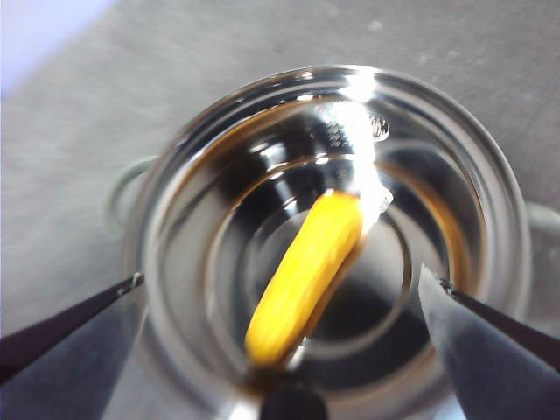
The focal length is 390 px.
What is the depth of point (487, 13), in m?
0.455
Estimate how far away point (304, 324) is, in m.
0.261
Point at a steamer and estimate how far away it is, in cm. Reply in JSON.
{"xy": [176, 175], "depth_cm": 29.2}
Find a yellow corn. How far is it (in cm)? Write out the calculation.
Pixel: (306, 272)
Edge pixels: (254, 362), (351, 195)
Span in the image = √((351 - 254)² + (362 - 195)²) = 193 px
Physical span ≈ 13.2 cm
Distance = focal length × physical span / span in the image = 390 × 13.2 / 193 = 26.7 cm
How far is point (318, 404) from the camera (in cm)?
21.0
